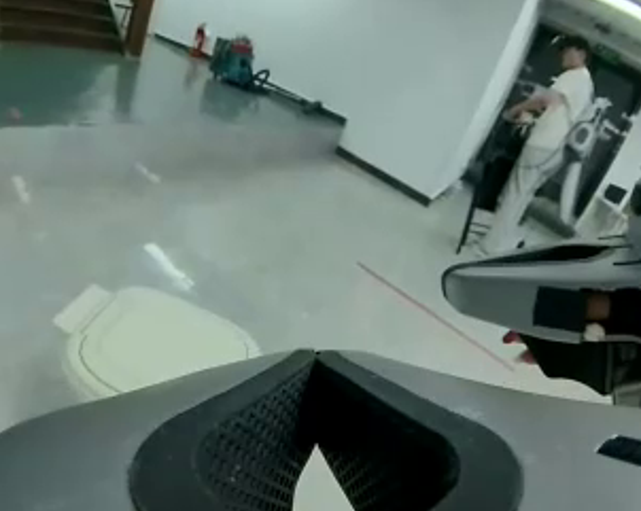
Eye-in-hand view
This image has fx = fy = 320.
Where along the depth axis is the bin at column 151, row 340, counting from the camera in cm? Return JSON.
Answer: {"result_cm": 44}
I'd like the distance from the camera to the surface at column 58, row 274. Answer in cm. Return JSON.
Answer: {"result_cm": 84}
Where along the depth axis is the surface at column 281, row 200, counting from the camera in cm? Return JSON.
Answer: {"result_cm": 181}
Does the gap between the lens and the surface at column 105, row 136 exceed 50 centimetres? Return JSON.
Answer: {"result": true}
Is the surface at column 279, row 3 nearer the camera than the surface at column 296, row 174 is? Return JSON.
Answer: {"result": false}
Judging from the image, how far is the surface at column 296, row 174 from the bin at column 151, row 340 in cm? Return JSON.
Answer: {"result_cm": 190}
The surface at column 421, row 174: less than 500 centimetres from camera? Return JSON.
Answer: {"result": true}
The surface at column 302, row 323 — depth in cm? Return JSON.
Answer: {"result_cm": 113}
